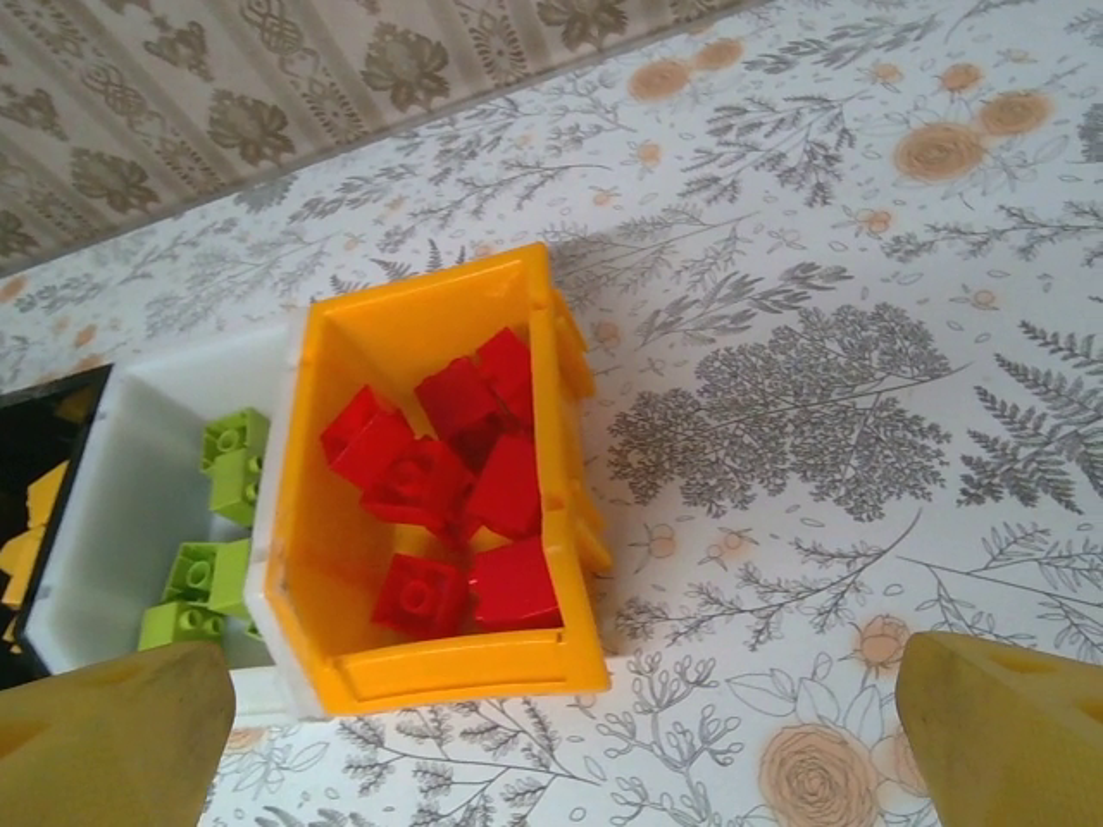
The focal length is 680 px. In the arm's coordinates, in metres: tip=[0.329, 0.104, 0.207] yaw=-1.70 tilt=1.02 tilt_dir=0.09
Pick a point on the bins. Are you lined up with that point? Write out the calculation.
Bins: pixel (466, 674)
Spot straight below the gripper: (733, 759)
Offset right in the picture ≈ -0.091 m
Offset up in the picture ≈ 0.031 m
Picture right, in the arm's axes = (cos(yaw), sin(yaw)) = (cos(-1.70), sin(-1.70)) = (-0.129, -0.992)
Picture up, in the arm's axes = (-sin(yaw), cos(yaw)) = (0.992, -0.129)
Move = offset right * picture right + offset up * picture up = -0.091 * (-0.129, -0.992) + 0.031 * (0.992, -0.129) = (0.042, 0.086) m
Goal = tip + move = (0.329, 0.104) + (0.042, 0.086) = (0.371, 0.190) m
Distance to move = sqrt(0.042^2 + 0.086^2) = 0.096 m
Lined up (within 0.02 m)? 0.096 >= 0.02, so no
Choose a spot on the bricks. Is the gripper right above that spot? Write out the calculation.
Bricks: pixel (466, 483)
Spot straight below the gripper: (733, 759)
Offset right in the picture ≈ -0.095 m
Offset up in the picture ≈ 0.112 m
Picture right, in the arm's axes = (cos(yaw), sin(yaw)) = (cos(-1.70), sin(-1.70)) = (-0.129, -0.992)
Picture up, in the arm's axes = (-sin(yaw), cos(yaw)) = (0.992, -0.129)
Move = offset right * picture right + offset up * picture up = -0.095 * (-0.129, -0.992) + 0.112 * (0.992, -0.129) = (0.123, 0.080) m
Goal = tip + move = (0.329, 0.104) + (0.123, 0.080) = (0.452, 0.184) m
Distance to move = sqrt(0.123^2 + 0.080^2) = 0.147 m
Lined up (within 0.02 m)? 0.147 >= 0.02, so no
